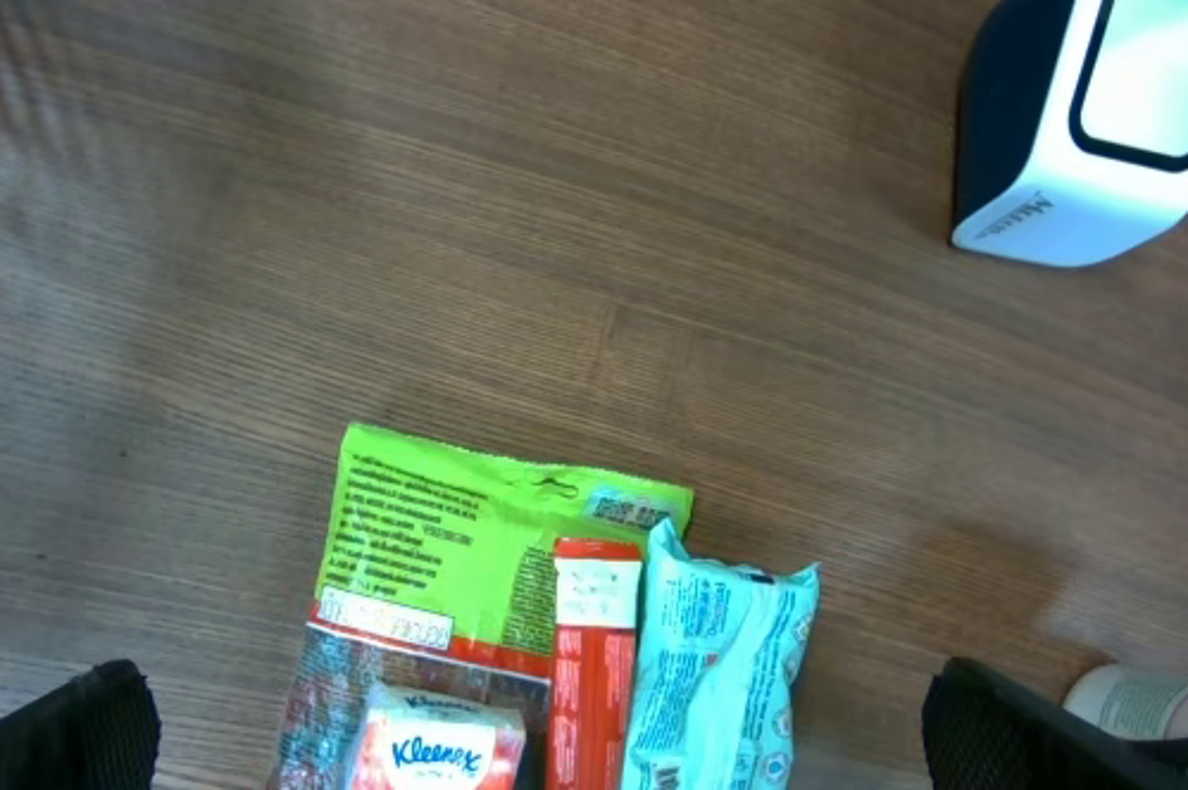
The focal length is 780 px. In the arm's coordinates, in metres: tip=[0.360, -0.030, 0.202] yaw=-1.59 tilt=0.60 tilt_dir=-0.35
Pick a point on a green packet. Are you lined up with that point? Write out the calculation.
Green packet: at (451, 515)
Where the gripper would land if lowered vertically: (428, 578)
Offset right in the picture: about 0.008 m
Offset up in the picture: about 0.023 m
Picture right, in the arm's axes = (cos(yaw), sin(yaw)) = (cos(-1.59), sin(-1.59)) = (-0.019, -1.000)
Picture up, in the arm's axes = (-sin(yaw), cos(yaw)) = (1.000, -0.019)
Move = offset right * picture right + offset up * picture up = 0.008 * (-0.019, -1.000) + 0.023 * (1.000, -0.019) = (0.023, -0.008) m
Target = tip + move = (0.360, -0.030) + (0.023, -0.008) = (0.383, -0.038) m
Distance to move = sqrt(0.023^2 + (-0.008)^2) = 0.024 m
Lined up (within 0.02 m)? 0.024 >= 0.02, so no
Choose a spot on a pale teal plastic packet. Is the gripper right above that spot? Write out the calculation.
Pale teal plastic packet: at (724, 615)
Where the gripper would land if lowered vertically: (428, 578)
Offset right in the picture: about 0.109 m
Offset up in the picture: about -0.014 m
Picture right, in the arm's axes = (cos(yaw), sin(yaw)) = (cos(-1.59), sin(-1.59)) = (-0.019, -1.000)
Picture up, in the arm's axes = (-sin(yaw), cos(yaw)) = (1.000, -0.019)
Move = offset right * picture right + offset up * picture up = 0.109 * (-0.019, -1.000) + (-0.014) * (1.000, -0.019) = (-0.016, -0.109) m
Target = tip + move = (0.360, -0.030) + (-0.016, -0.109) = (0.344, -0.139) m
Distance to move = sqrt((-0.016)^2 + (-0.109)^2) = 0.110 m
Lined up (within 0.02 m)? 0.110 >= 0.02, so no
